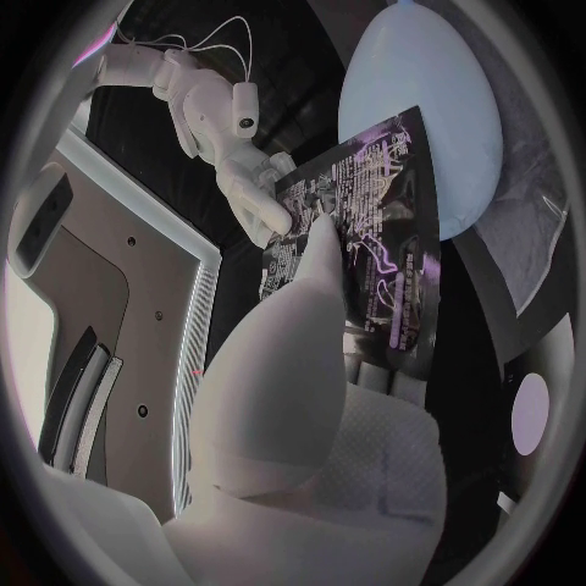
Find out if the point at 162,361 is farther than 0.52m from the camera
yep
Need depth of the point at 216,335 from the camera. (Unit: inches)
45.4in
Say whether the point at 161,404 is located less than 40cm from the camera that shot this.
nope
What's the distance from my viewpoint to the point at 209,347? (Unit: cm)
118.3cm
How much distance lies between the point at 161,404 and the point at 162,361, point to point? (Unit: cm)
25.6cm
